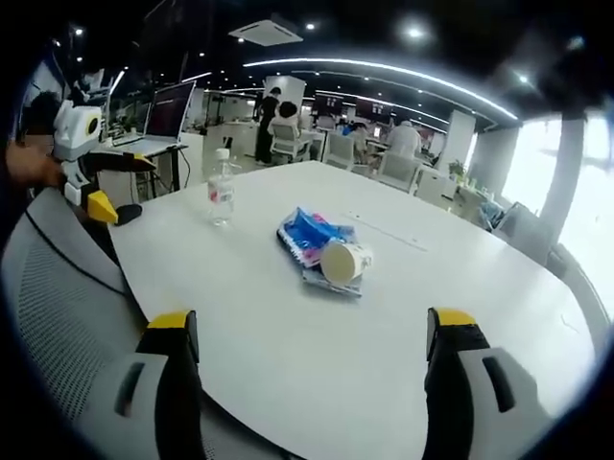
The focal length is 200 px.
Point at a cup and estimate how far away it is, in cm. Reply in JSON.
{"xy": [343, 261], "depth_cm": 31.9}
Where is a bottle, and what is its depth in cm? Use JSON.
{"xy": [221, 186], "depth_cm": 40.0}
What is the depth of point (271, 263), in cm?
38.1
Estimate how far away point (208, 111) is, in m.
4.714
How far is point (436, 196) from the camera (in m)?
2.670
